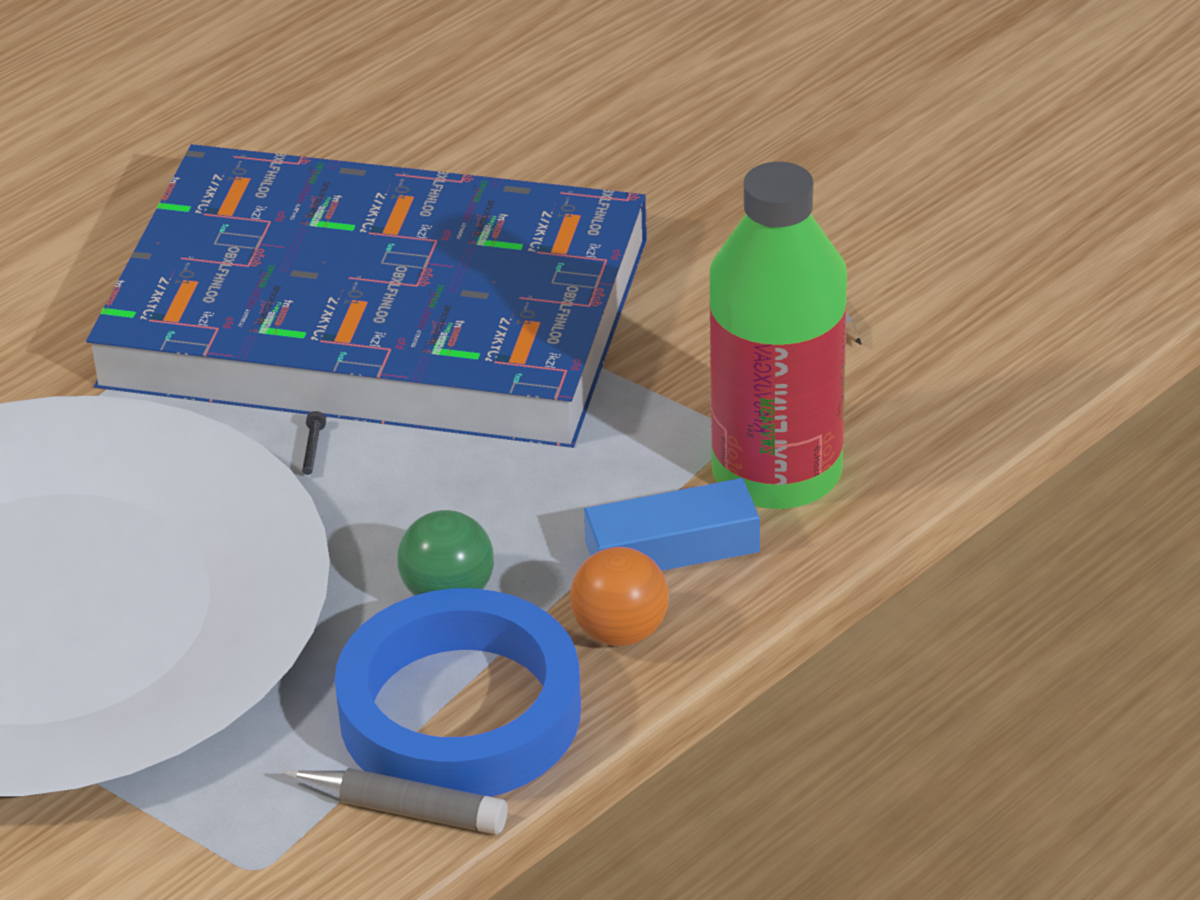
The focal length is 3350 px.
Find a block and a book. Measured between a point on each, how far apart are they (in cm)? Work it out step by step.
Block: pixel (679, 525), depth ≈ 148.8 cm
Book: pixel (374, 294), depth ≈ 160.7 cm
Offset in the image plane ≈ 18.0 cm
Depth offset = 160.7 − 148.8 = 11.9 cm
Distance = √(offset in the image plane² + depth offset²) = √(18.0² + 11.9²) = 21.6 cm
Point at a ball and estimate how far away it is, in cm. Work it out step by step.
Location: (619, 596)
Edge pixels: (619, 547), (619, 645)
Span in the image = 645 − 547 = 98 px
Physical span ≈ 4.2 cm
Depth = focal length × physical span ÷ span in the image = 3350 × 4.2 ÷ 98 = 143.6 cm
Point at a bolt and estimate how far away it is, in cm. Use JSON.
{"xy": [314, 427], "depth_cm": 156.9}
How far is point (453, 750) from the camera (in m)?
1.39
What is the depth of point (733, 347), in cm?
147.4
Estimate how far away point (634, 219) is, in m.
1.65
